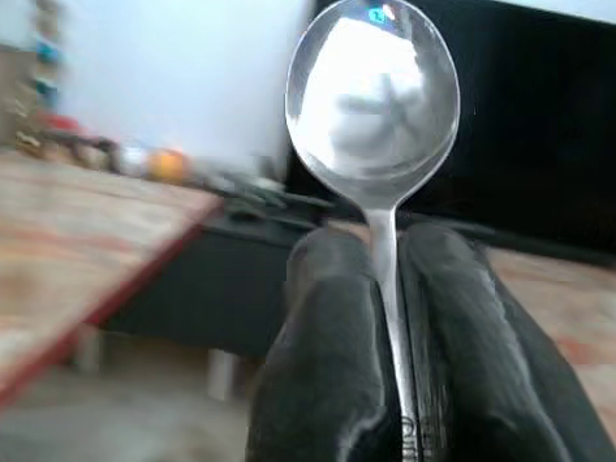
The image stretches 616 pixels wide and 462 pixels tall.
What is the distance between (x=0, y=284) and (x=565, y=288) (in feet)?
2.55

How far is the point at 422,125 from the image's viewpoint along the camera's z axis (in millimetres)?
122

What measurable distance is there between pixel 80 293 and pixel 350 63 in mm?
431

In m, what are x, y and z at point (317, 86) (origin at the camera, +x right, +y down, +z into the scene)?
(0.002, -0.034, 0.126)

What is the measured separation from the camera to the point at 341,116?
125mm

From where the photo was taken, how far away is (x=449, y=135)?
0.12m

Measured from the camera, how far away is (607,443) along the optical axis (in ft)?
0.21

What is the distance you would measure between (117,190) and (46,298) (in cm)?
46.8

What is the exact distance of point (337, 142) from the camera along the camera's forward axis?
0.407 feet

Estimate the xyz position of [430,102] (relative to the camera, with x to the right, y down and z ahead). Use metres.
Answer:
(0.028, -0.030, 0.123)

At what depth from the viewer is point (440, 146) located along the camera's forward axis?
0.398ft

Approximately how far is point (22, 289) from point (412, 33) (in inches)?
18.05

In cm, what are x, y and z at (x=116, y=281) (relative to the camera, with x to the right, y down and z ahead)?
(-19.0, 5.1, 51.9)

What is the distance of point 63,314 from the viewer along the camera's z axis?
0.44 m

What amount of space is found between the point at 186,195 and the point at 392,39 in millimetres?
844

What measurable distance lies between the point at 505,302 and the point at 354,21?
8.4 centimetres

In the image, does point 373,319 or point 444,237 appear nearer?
point 373,319

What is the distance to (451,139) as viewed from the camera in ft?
0.40

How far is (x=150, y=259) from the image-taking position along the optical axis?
600mm
